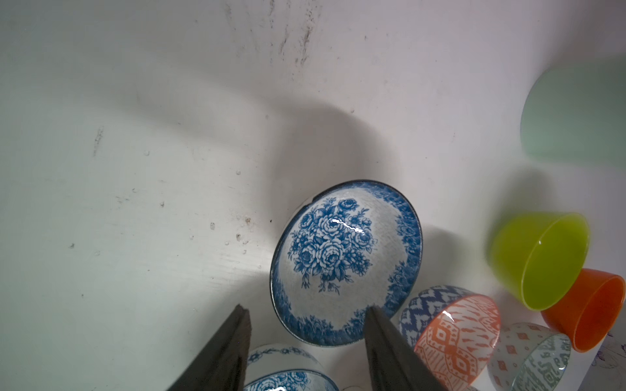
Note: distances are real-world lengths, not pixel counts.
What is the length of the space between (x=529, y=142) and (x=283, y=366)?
335mm

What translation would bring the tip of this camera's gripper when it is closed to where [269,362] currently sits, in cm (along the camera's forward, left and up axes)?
(6.8, 3.0, -6.8)

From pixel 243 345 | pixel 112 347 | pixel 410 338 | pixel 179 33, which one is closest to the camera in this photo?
pixel 243 345

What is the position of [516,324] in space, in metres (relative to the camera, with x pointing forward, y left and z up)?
(0.304, -0.288, -0.171)

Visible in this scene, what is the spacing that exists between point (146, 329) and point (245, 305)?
0.08 m

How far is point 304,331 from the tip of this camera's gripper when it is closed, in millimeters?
76

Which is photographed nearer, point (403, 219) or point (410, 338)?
point (403, 219)

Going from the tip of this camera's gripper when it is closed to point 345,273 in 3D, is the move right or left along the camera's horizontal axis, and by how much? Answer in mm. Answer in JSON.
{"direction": "right", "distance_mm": 31}

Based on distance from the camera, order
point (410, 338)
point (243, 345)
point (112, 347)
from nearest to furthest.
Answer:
1. point (243, 345)
2. point (112, 347)
3. point (410, 338)

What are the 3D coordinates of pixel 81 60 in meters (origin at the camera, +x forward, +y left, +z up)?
(0.131, 0.137, 0.075)

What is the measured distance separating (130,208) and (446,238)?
0.30 m

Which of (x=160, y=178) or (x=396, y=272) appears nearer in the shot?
(x=160, y=178)

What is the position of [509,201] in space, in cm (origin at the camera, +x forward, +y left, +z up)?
(27.6, -25.2, -1.1)

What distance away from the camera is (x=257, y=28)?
0.15m

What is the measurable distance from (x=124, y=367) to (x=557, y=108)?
0.46 metres

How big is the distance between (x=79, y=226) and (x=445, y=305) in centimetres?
29.2

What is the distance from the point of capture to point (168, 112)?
0.489ft

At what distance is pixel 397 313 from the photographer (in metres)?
0.26

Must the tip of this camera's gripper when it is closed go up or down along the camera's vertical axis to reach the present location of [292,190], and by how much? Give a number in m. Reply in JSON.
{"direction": "up", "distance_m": 0.052}

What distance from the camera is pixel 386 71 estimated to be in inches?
7.49

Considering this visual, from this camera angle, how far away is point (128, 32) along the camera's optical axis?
135 mm

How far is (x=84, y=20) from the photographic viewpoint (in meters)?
0.13

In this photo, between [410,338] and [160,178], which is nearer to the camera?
[160,178]

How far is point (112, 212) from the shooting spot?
152 mm

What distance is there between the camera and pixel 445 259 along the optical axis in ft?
0.86

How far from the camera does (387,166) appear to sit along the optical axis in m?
0.21

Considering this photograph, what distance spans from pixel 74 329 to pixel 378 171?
0.875 feet
